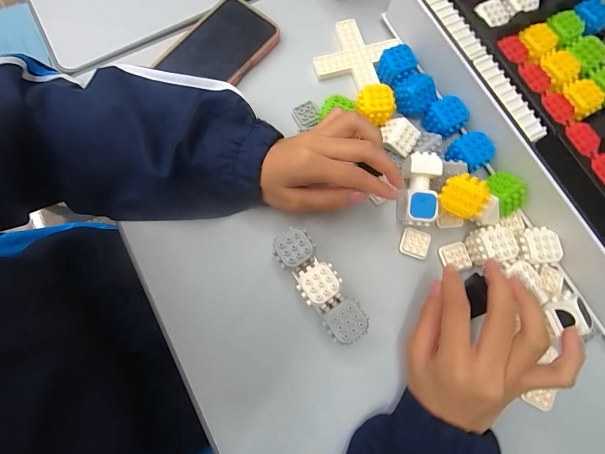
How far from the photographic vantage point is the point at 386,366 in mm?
266

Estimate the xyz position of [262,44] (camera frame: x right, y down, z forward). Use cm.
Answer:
(-4.5, -20.6, 33.1)

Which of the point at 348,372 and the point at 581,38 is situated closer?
the point at 348,372

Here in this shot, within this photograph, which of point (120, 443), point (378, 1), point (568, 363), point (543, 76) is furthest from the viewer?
point (378, 1)

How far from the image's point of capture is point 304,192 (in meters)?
0.254

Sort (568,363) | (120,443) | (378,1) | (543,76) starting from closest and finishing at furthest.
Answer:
1. (568,363)
2. (120,443)
3. (543,76)
4. (378,1)

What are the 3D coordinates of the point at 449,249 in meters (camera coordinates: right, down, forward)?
(0.148, 0.023, 0.294)

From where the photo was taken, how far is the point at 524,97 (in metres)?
0.283

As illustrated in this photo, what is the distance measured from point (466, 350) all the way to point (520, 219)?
0.569 ft

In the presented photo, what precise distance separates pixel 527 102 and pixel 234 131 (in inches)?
11.14

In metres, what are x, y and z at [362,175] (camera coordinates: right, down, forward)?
(0.049, -0.042, 0.240)

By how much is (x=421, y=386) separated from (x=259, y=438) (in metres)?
0.152

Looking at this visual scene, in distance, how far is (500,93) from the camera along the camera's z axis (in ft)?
0.927

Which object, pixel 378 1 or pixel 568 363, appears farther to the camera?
pixel 378 1

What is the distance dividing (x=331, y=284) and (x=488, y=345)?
120 millimetres

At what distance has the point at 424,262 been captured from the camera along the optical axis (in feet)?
0.974

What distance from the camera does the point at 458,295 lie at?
22.4cm

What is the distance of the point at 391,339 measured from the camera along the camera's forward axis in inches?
10.81

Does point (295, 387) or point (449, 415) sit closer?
point (449, 415)

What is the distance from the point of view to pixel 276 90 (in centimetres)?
35.9

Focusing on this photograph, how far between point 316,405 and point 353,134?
24.4 cm

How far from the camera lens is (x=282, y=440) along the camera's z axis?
26.1 centimetres

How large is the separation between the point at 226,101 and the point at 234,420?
295 millimetres
